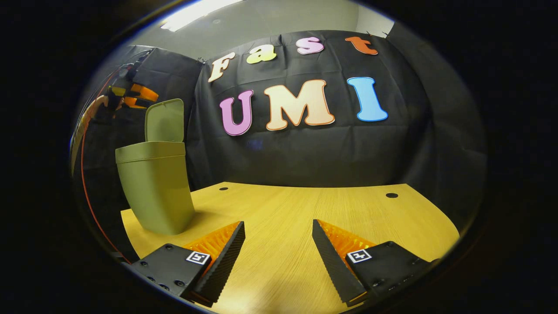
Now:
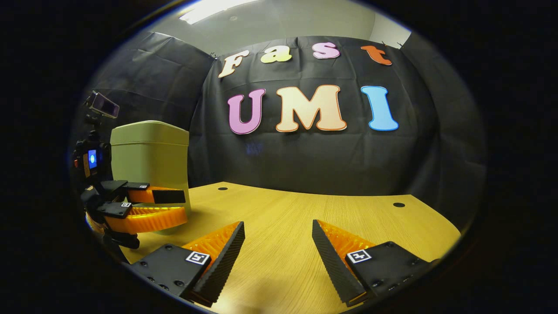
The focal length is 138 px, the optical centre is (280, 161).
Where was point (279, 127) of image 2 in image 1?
[269, 126]
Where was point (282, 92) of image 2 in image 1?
[269, 91]
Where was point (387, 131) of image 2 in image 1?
[376, 122]
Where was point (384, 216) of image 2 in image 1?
[376, 208]
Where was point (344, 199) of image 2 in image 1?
[338, 191]
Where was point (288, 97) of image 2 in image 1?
[276, 96]
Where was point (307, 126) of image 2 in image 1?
[296, 123]
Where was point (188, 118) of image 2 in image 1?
[185, 124]
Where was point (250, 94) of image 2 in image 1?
[239, 96]
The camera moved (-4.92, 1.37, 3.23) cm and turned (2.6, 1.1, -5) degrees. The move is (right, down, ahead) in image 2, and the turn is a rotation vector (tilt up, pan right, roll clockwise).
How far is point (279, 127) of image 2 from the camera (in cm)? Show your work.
Match in image 1: (269, 126)
Lens distortion: too large to triangulate
Depth by eye ~ 73.9 cm
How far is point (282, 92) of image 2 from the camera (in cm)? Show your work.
Match in image 1: (269, 91)
Lens distortion: too large to triangulate
Depth by eye ~ 71.3 cm
